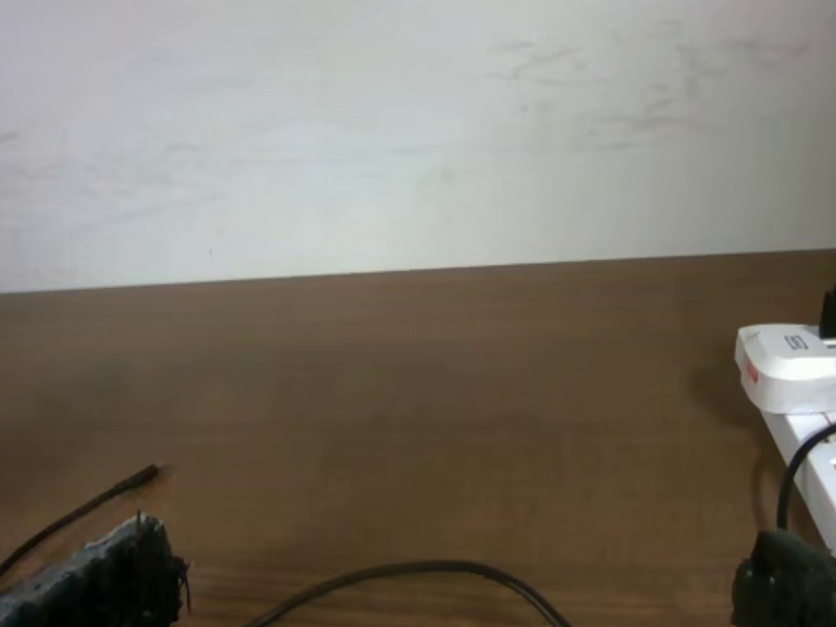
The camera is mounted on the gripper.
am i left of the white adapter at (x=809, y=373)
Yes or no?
Yes.
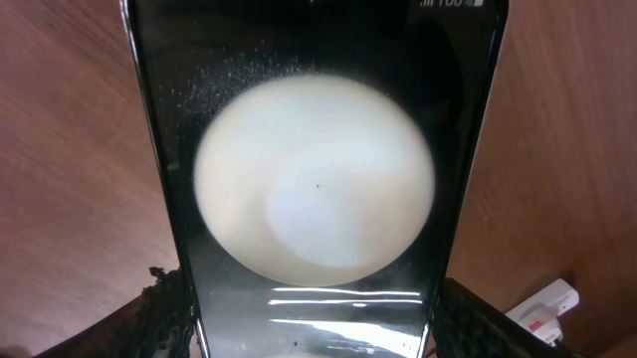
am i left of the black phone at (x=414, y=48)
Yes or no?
Yes.
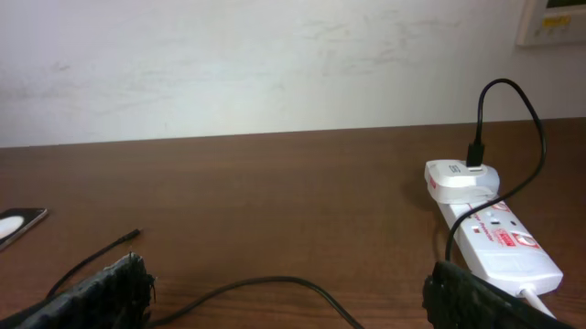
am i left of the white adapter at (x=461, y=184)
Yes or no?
Yes.
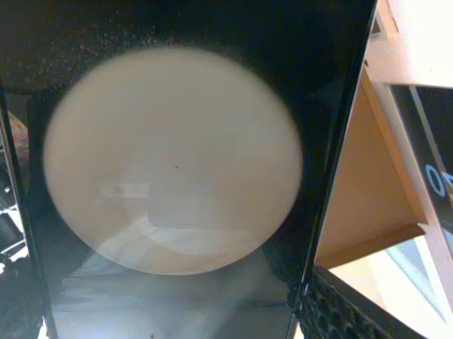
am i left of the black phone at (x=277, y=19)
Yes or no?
Yes.
